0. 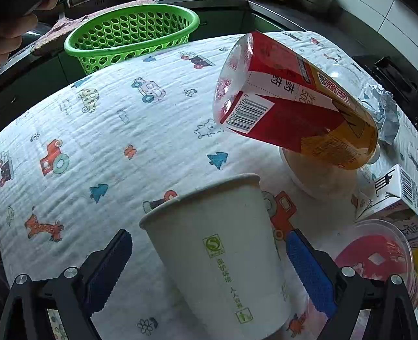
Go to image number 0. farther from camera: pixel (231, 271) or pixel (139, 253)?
pixel (139, 253)
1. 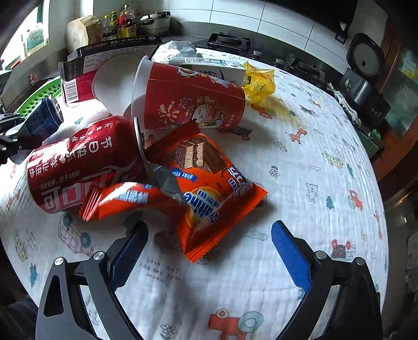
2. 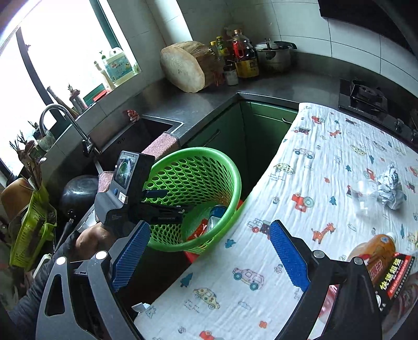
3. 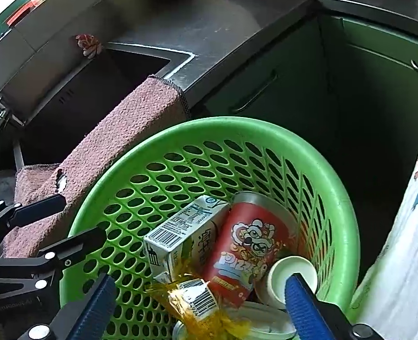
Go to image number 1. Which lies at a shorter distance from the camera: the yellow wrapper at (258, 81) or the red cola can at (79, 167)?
red cola can
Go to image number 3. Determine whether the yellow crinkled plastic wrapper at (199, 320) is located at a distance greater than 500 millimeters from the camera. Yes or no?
No
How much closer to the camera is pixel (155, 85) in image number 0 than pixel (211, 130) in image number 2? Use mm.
420
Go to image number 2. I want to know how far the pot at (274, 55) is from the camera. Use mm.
614
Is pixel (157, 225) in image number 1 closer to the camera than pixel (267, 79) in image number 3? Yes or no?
Yes
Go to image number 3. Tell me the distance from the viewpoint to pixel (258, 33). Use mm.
419
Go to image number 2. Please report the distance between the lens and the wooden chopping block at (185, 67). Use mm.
650
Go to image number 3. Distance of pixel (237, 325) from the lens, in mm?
233
